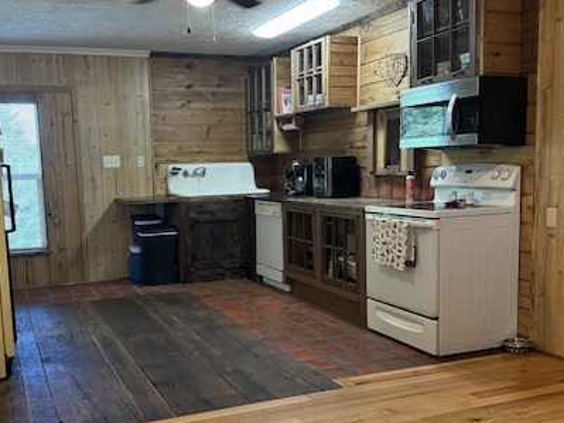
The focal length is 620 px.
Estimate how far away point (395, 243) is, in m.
3.963
